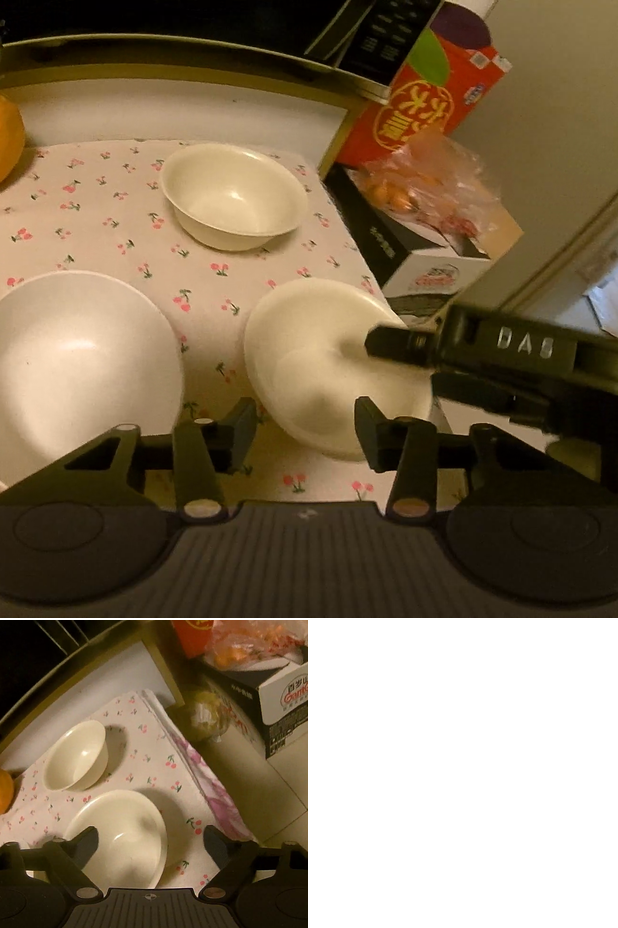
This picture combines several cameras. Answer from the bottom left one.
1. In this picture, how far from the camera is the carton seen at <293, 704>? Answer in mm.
396 mm
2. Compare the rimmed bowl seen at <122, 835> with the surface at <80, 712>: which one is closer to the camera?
the rimmed bowl seen at <122, 835>
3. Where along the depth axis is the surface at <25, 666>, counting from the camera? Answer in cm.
25.3 cm
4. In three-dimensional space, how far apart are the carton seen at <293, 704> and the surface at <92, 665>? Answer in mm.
426 mm
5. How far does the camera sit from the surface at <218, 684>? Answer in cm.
48.3 cm
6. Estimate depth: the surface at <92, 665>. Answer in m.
0.340 m
